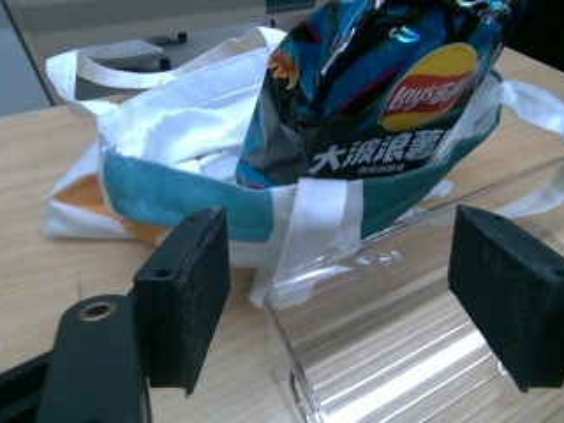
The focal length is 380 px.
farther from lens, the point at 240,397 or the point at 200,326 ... point at 240,397
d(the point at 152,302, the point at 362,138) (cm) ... 16.6
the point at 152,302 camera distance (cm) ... 7.0
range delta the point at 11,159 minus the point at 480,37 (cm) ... 19.8
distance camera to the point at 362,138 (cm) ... 21.0
